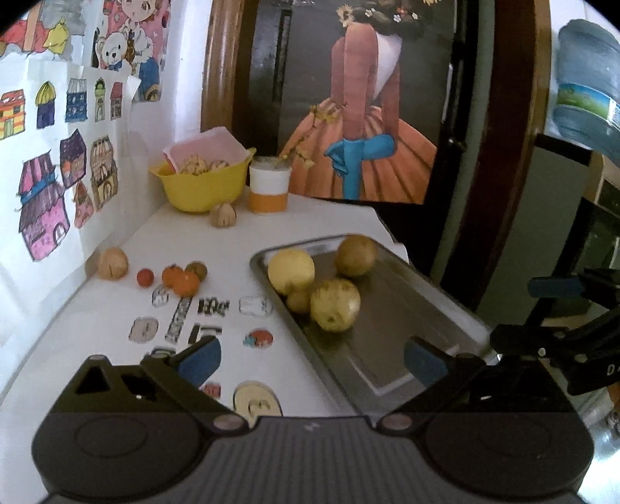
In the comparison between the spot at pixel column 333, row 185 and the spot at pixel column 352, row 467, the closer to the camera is the spot at pixel column 352, row 467.
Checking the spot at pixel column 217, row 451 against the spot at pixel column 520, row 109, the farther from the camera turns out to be the spot at pixel column 520, row 109.
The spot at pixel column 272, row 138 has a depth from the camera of 82.1 cm.
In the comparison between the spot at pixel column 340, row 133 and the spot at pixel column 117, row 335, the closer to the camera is the spot at pixel column 117, row 335.
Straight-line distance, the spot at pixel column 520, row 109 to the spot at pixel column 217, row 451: 103.0 cm.
